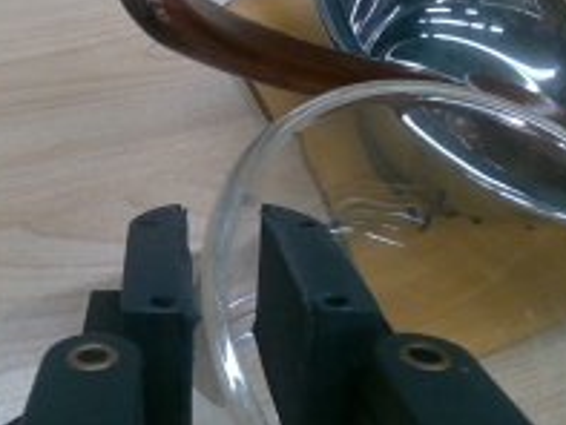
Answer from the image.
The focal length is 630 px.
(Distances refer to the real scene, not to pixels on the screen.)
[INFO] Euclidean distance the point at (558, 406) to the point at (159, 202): 5 inches.
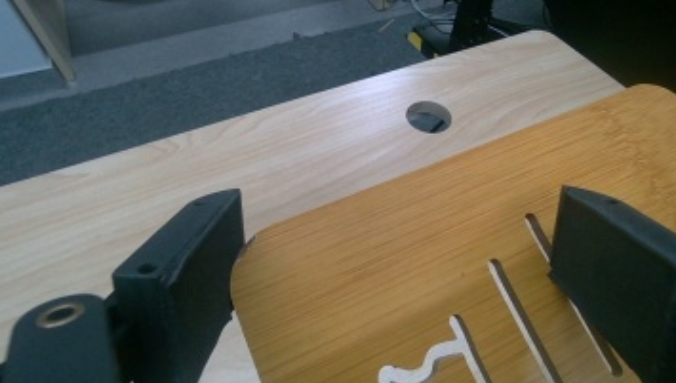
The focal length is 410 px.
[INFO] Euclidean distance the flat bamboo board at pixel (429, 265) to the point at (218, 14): 69 inches.
